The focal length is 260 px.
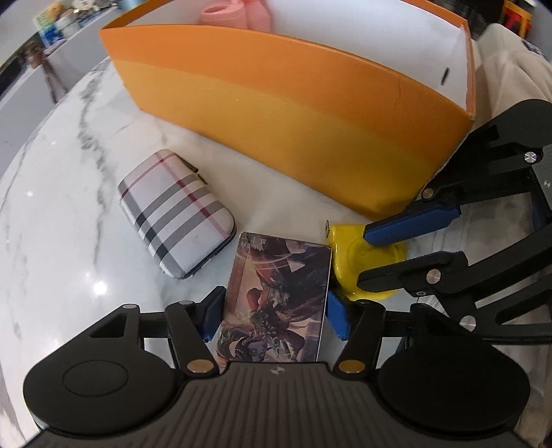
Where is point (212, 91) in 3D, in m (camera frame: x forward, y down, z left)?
(0.149, -0.092, 0.044)

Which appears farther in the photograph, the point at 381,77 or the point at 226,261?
the point at 226,261

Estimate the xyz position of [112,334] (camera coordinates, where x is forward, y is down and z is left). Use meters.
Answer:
(0.071, 0.037, 0.058)

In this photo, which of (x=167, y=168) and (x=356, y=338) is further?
(x=167, y=168)

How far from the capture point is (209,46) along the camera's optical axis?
0.378 ft

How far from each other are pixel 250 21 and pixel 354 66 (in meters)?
0.28

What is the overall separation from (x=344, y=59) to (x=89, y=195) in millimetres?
225

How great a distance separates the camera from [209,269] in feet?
0.52

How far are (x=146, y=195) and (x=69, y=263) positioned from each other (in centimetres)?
10.3

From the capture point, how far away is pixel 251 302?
0.12 m

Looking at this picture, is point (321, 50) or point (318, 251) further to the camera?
point (318, 251)

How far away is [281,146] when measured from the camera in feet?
0.53

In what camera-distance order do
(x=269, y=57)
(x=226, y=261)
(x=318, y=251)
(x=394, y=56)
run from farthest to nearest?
(x=394, y=56) > (x=226, y=261) > (x=318, y=251) > (x=269, y=57)

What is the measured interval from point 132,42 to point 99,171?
0.12m

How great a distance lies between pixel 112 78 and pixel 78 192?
201mm

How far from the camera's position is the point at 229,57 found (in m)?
0.12

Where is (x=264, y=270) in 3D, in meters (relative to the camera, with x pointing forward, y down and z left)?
(0.132, 0.021, 0.007)

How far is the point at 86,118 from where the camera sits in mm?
232

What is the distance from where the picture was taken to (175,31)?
115mm

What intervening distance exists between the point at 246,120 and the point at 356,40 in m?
0.22

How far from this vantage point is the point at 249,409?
4.7 centimetres

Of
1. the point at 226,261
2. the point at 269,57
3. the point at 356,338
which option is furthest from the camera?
the point at 226,261

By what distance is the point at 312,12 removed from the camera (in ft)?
0.77
